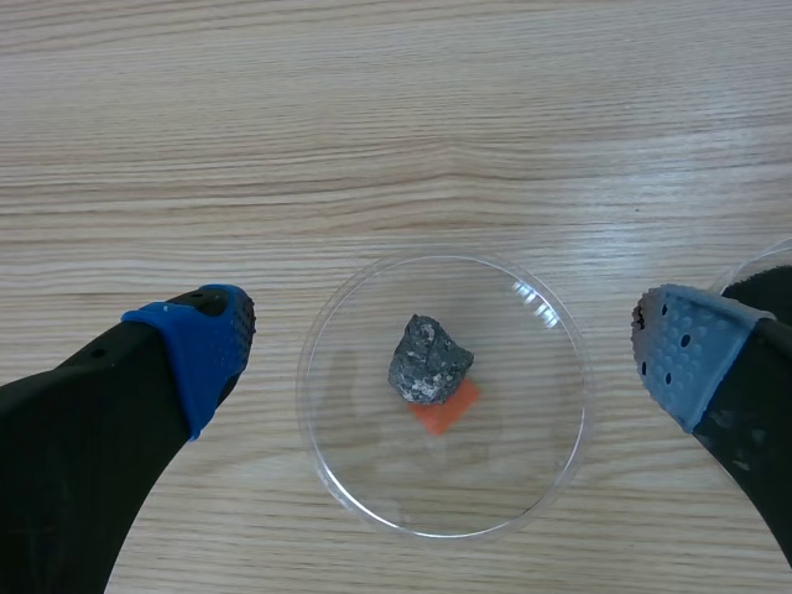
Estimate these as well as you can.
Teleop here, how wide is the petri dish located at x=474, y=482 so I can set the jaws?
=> 9.7cm
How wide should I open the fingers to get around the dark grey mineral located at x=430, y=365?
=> 2.4cm
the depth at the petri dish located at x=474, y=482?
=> 15.6cm
